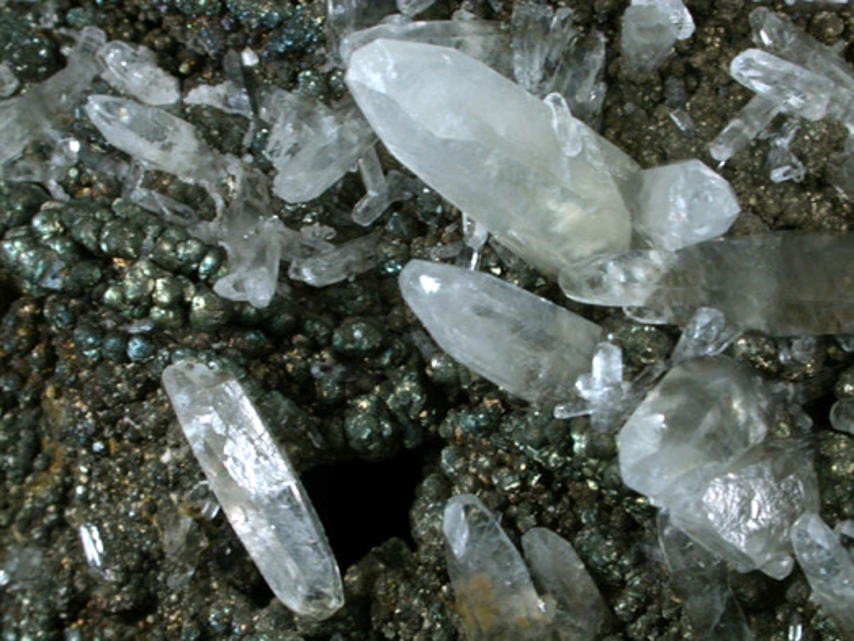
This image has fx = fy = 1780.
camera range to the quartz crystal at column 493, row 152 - 8.0 centimetres
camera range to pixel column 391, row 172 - 8.7 centimetres
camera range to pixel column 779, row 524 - 7.9 centimetres
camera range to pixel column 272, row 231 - 8.7 centimetres
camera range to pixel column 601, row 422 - 8.1 centimetres
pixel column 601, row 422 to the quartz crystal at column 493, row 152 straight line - 1.3 centimetres
